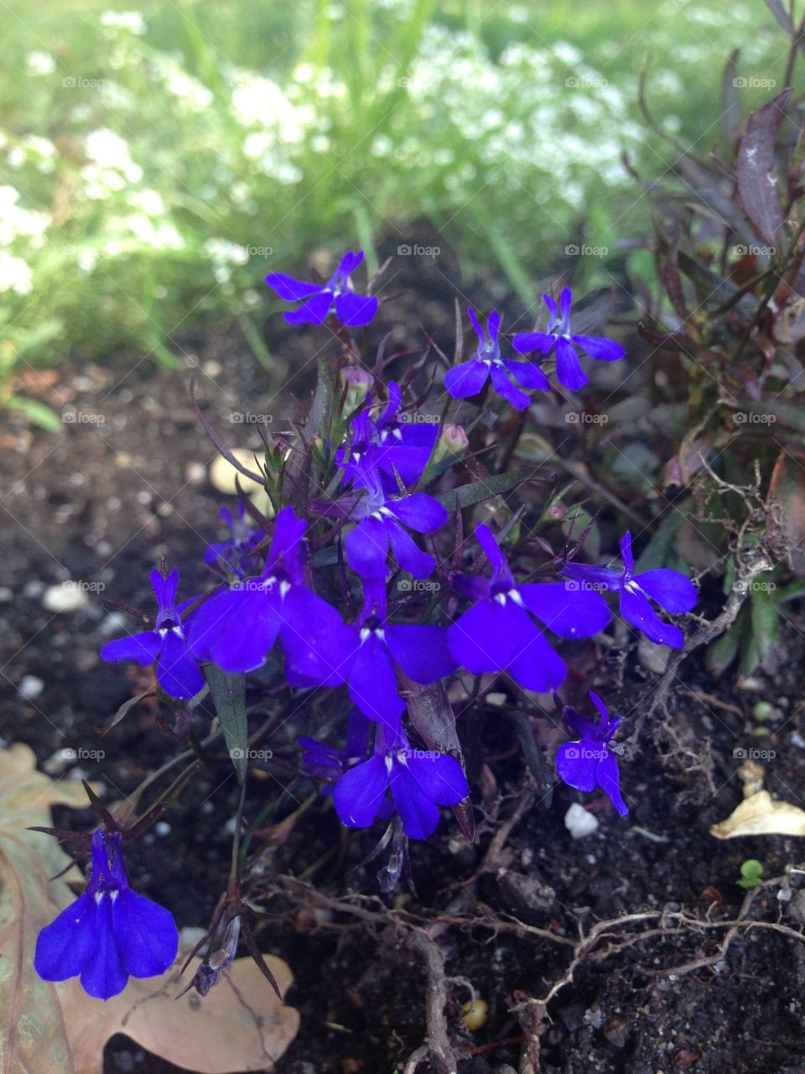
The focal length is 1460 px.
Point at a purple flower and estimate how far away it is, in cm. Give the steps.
Pixel: (271, 614)
Endpoints: (234, 672), (305, 522)
Apparent size = sqrt((305 - 234)^2 + (672 - 522)^2) = 166 px
Actual size: about 1.9 cm
Distance from the camera = focal length * actual size / apparent size = 1460 * 1.9 / 166 = 16.7 cm
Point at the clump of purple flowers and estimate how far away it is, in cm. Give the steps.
Pixel: (374, 610)
Endpoints: (100, 997), (567, 288)
Apparent size = sqrt((567 - 100)^2 + (997 - 288)^2) = 849 px
Actual size: about 10.5 cm
Distance from the camera = focal length * actual size / apparent size = 1460 * 10.5 / 849 = 18.1 cm
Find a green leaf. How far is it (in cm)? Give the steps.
Pixel: (231, 714)
Endpoints: (214, 664), (245, 778)
Apparent size = sqrt((245 - 214)^2 + (778 - 664)^2) = 118 px
Actual size: about 1.5 cm
Distance from the camera = focal length * actual size / apparent size = 1460 * 1.5 / 118 = 18.6 cm
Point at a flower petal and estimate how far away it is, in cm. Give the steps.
Pixel: (376, 685)
Endpoints: (365, 640), (394, 732)
Apparent size = sqrt((394 - 365)^2 + (732 - 640)^2) = 96 px
Actual size: about 1.1 cm
Distance from the camera = focal length * actual size / apparent size = 1460 * 1.1 / 96 = 16.7 cm
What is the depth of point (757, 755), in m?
0.225
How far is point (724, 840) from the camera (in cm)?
21.4
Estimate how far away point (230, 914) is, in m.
0.189
